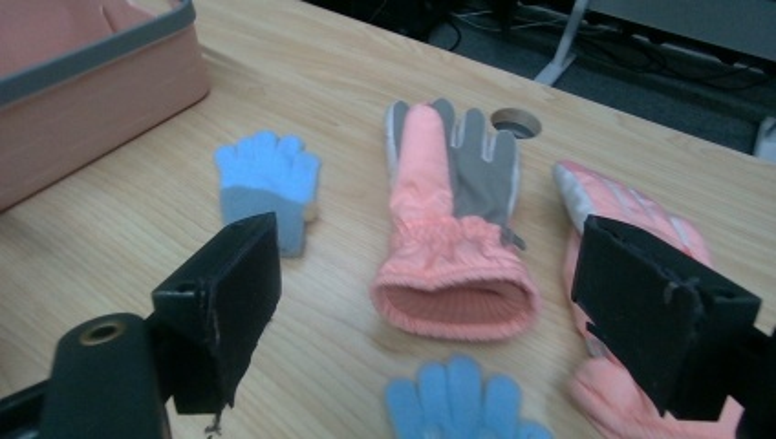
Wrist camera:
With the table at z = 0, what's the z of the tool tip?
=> I'd estimate 5.8 inches.
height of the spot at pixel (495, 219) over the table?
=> Its height is 1.5 inches.
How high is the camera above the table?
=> It's 9.4 inches up.
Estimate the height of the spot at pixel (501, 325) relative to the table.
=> Its height is 0.6 inches.
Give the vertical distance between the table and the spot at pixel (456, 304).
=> It's 1.0 inches up.
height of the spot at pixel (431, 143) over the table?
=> It's 2.1 inches up.
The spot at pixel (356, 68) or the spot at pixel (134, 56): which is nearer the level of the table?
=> The spot at pixel (356, 68) is lower.
